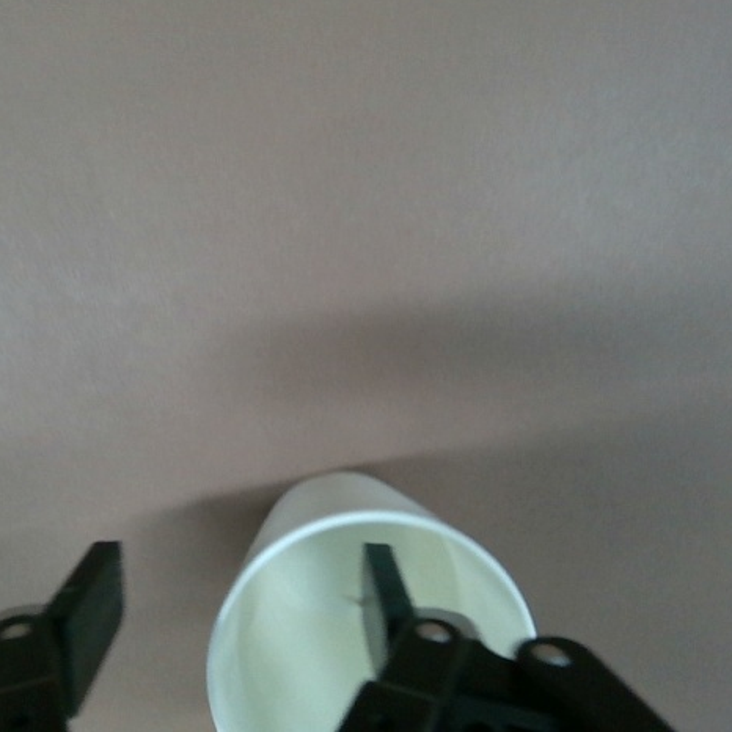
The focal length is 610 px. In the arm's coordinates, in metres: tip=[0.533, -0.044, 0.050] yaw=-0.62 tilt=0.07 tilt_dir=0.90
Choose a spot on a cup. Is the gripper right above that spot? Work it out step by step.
Cup: pixel (289, 662)
Spot straight below the gripper: (240, 592)
Error right in the image ≈ 0.013 m
Error up in the image ≈ -0.035 m
Image right, in the arm's axes = (cos(yaw), sin(yaw)) = (cos(-0.62), sin(-0.62)) = (0.814, -0.581)
Image up, in the arm's axes = (-sin(yaw), cos(yaw)) = (0.581, 0.814)
Move = error right · image right + error up · image up = 0.013 · (0.814, -0.581) + (-0.035) · (0.581, 0.814) = (-0.010, -0.036) m
Goal = tip + move = (0.533, -0.044) + (-0.010, -0.036) = (0.523, -0.080) m
Length of the move = √((-0.010)² + (-0.036)²) = 0.037 m
Lined up (within 0.02 m)? 0.037 ≥ 0.02, so no
